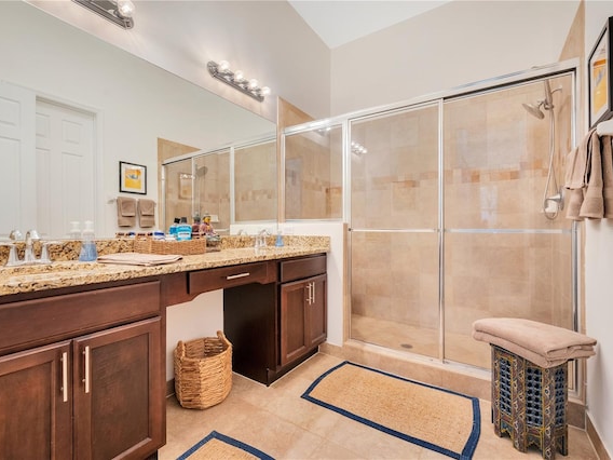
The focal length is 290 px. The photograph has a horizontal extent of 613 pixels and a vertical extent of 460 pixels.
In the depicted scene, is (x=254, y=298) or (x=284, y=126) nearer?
(x=254, y=298)

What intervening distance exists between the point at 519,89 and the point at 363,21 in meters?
1.70

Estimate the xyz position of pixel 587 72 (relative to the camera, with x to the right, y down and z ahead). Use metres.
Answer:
(1.39, -0.77, 1.44)

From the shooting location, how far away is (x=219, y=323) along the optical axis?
206cm

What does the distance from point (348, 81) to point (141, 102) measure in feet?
7.83

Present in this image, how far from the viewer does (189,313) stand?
1.86 meters

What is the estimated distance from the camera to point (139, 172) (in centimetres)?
160

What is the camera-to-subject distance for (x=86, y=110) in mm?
1402

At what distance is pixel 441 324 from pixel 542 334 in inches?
32.1

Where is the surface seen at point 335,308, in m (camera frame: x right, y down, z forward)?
(0.23, 0.63, 2.34)

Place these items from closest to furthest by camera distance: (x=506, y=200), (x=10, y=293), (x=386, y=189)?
(x=10, y=293)
(x=506, y=200)
(x=386, y=189)

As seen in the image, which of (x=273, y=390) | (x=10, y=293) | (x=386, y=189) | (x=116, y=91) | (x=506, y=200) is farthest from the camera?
(x=386, y=189)

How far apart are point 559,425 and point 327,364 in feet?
4.32

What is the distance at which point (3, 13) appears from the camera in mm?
1178

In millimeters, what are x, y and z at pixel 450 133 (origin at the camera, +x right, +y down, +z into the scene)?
(1200, -804, 2419)

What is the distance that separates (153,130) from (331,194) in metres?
1.64

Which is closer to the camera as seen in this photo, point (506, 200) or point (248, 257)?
point (248, 257)

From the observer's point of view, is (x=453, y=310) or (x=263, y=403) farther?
(x=453, y=310)

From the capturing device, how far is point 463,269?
2.55 meters

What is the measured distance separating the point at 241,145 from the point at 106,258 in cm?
136

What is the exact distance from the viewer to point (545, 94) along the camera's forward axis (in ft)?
6.37

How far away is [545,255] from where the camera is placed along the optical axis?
2109 mm

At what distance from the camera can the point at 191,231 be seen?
1756mm
